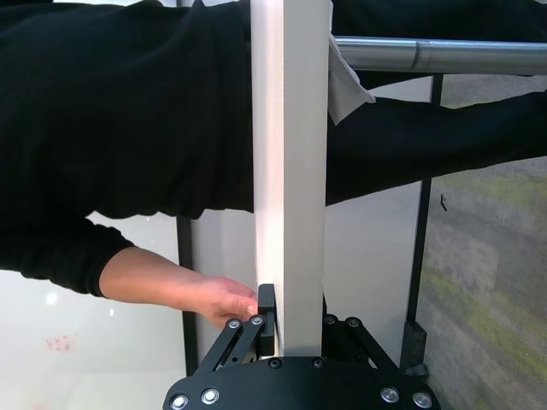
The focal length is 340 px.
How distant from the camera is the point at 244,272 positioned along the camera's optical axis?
1398mm

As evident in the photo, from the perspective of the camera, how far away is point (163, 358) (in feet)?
4.74

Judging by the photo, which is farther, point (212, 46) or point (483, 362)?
point (483, 362)

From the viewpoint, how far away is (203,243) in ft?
4.42

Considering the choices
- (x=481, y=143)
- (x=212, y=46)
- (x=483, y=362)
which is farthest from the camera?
(x=483, y=362)

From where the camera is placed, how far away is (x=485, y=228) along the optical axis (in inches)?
43.09

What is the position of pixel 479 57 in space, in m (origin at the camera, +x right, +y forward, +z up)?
(0.190, 0.300, 0.137)

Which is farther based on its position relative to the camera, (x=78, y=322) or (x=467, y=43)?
(x=78, y=322)

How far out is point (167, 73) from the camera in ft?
1.57

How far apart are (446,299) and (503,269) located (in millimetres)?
327

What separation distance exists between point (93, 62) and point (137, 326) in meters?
1.21

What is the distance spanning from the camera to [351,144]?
567 mm

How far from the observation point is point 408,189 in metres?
1.41

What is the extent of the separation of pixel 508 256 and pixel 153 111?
1.06 metres

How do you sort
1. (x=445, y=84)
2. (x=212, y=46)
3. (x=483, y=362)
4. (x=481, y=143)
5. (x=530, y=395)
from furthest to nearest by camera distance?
(x=445, y=84), (x=483, y=362), (x=530, y=395), (x=481, y=143), (x=212, y=46)

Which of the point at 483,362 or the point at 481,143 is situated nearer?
the point at 481,143

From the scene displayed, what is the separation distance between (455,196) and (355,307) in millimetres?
637

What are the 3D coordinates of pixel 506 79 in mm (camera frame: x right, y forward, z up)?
(715, 1002, 389)

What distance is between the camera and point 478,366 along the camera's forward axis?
3.723 feet

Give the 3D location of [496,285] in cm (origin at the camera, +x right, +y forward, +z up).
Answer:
(71.5, 104.8, -24.4)

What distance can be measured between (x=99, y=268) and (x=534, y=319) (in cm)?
109.3

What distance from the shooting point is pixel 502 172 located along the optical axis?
101.9 centimetres

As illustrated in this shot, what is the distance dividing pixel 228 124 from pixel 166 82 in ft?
0.35
